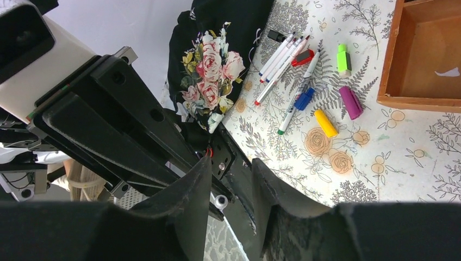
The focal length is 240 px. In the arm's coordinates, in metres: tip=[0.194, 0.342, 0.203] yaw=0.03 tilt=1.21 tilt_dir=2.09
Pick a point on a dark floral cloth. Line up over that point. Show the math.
Dark floral cloth: at (218, 29)
Spot straight below the gripper: (366, 157)
Gap right in the image ~ -0.246 m
Gap up in the image ~ 0.246 m
Image right, in the arm's axes = (cos(yaw), sin(yaw)) = (cos(0.03), sin(0.03)) = (1.000, 0.030)
Image up, in the arm's axes = (-sin(yaw), cos(yaw)) = (-0.030, 1.000)
Move = gap right * image right + gap up * image up = -0.246 * (1.000, 0.030) + 0.246 * (-0.030, 1.000) = (-0.253, 0.239) m
Goal = tip + move = (0.194, 0.342) + (-0.253, 0.239) = (-0.059, 0.581) m
Distance to move = sqrt((-0.253)**2 + 0.239**2) = 0.348 m
Lined up before the move (within 0.02 m)? 0.348 >= 0.02, so no
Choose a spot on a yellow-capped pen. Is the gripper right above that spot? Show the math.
Yellow-capped pen: at (329, 129)
Spot straight below the gripper: (366, 157)
Gap right in the image ~ -0.039 m
Gap up in the image ~ 0.036 m
Image right, in the arm's axes = (cos(yaw), sin(yaw)) = (cos(0.03), sin(0.03)) = (1.000, 0.030)
Image up, in the arm's axes = (-sin(yaw), cos(yaw)) = (-0.030, 1.000)
Move = gap right * image right + gap up * image up = -0.039 * (1.000, 0.030) + 0.036 * (-0.030, 1.000) = (-0.040, 0.035) m
Goal = tip + move = (0.194, 0.342) + (-0.040, 0.035) = (0.154, 0.377) m
Distance to move = sqrt((-0.040)**2 + 0.035**2) = 0.053 m
Lined up (within 0.02 m)? 0.053 >= 0.02, so no
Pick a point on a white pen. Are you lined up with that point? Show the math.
White pen: at (290, 37)
Spot straight below the gripper: (366, 157)
Gap right in the image ~ -0.097 m
Gap up in the image ~ 0.180 m
Image right, in the arm's axes = (cos(yaw), sin(yaw)) = (cos(0.03), sin(0.03)) = (1.000, 0.030)
Image up, in the arm's axes = (-sin(yaw), cos(yaw)) = (-0.030, 1.000)
Move = gap right * image right + gap up * image up = -0.097 * (1.000, 0.030) + 0.180 * (-0.030, 1.000) = (-0.102, 0.177) m
Goal = tip + move = (0.194, 0.342) + (-0.102, 0.177) = (0.092, 0.519) m
Distance to move = sqrt((-0.102)**2 + 0.177**2) = 0.204 m
Lined up (within 0.02 m)? 0.204 >= 0.02, so no
